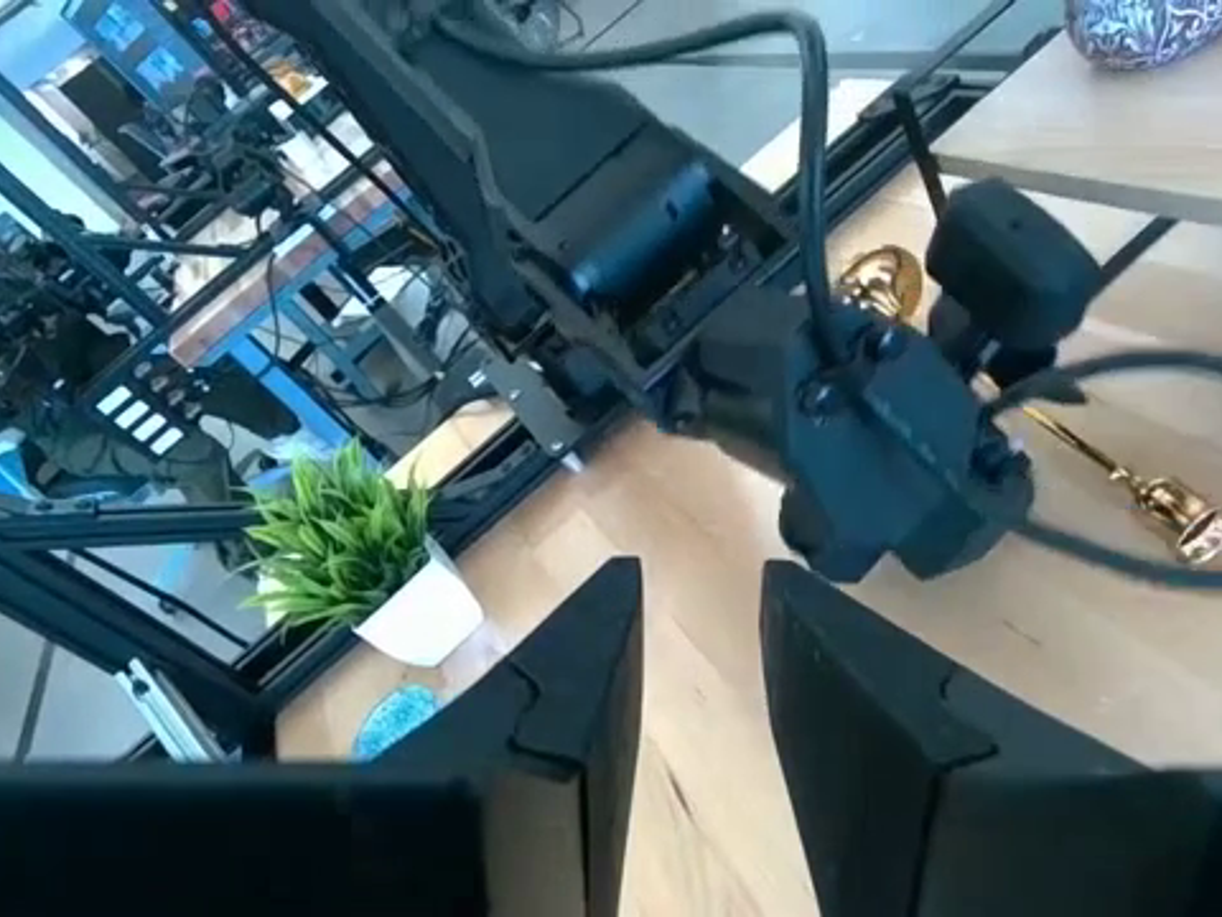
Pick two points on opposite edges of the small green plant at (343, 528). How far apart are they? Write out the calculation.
True size ≈ 10.5 cm
Endpoints: (262, 605), (390, 485)
Apparent size = √((390 - 262)² + (605 - 485)²) = 175 px
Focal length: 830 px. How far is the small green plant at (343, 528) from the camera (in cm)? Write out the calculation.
Distance = focal length × true size / apparent size = 830 × 10.5 / 175 = 49.8 cm
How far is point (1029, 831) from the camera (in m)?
0.05
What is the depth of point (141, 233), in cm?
186.3
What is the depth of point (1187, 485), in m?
0.36
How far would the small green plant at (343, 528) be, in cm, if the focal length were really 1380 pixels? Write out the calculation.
Distance = focal length × true size / apparent size = 1380 × 10.5 / 175 = 82.8 cm
